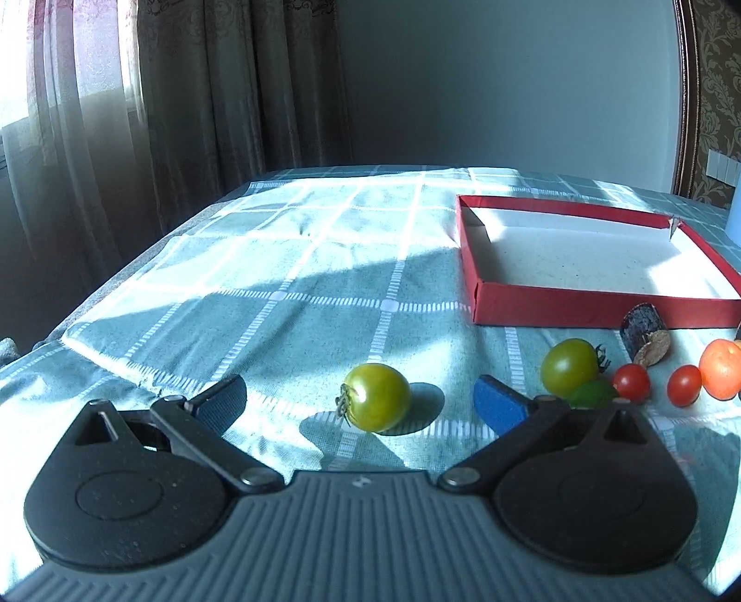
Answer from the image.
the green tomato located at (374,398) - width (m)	0.034
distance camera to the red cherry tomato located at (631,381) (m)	0.147
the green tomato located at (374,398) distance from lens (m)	0.154
